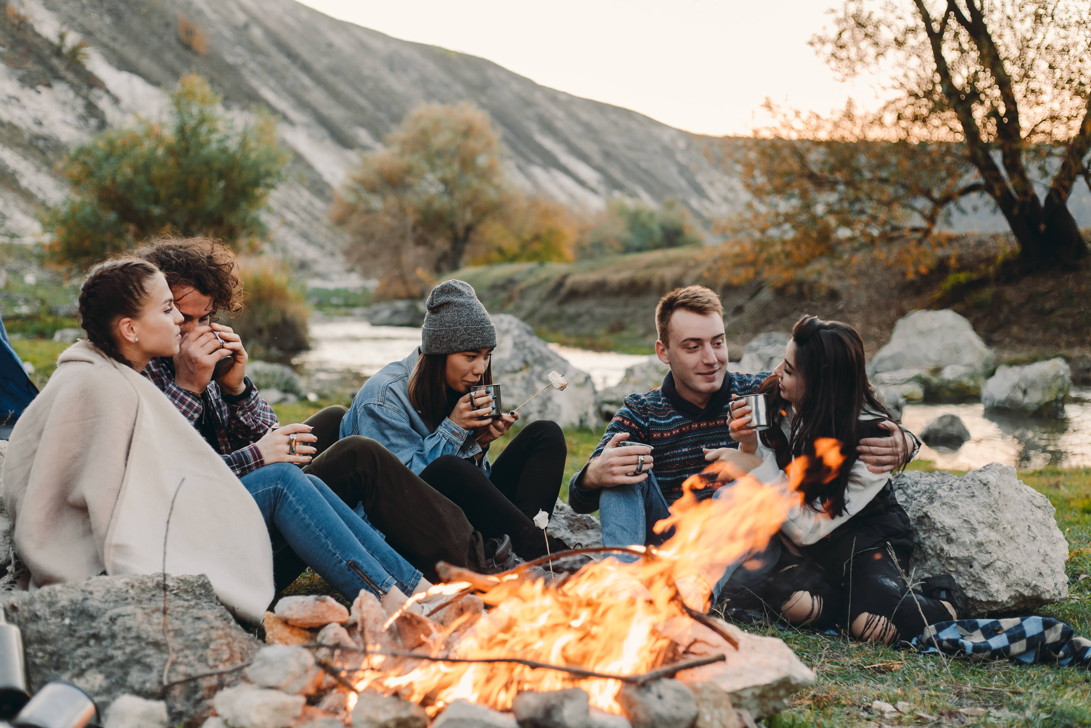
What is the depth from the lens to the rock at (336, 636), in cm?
243.0
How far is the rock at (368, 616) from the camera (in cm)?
257.4
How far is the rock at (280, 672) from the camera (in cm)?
214.5
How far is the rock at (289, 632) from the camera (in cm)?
253.9
